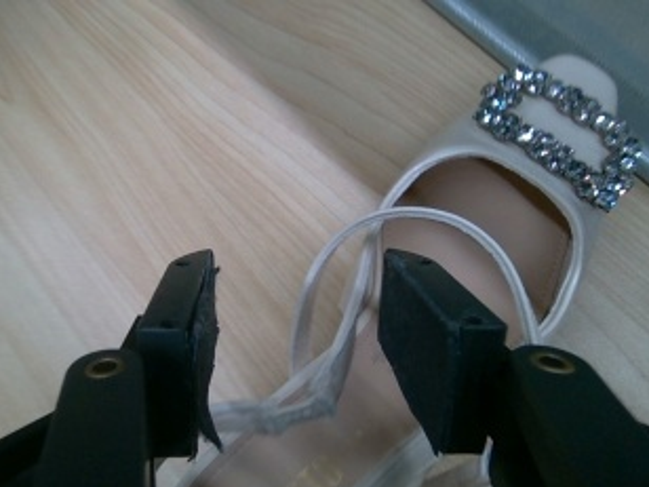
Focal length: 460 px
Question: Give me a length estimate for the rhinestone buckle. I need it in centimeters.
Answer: 6.7 cm.

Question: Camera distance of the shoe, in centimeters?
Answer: 19.2 cm.

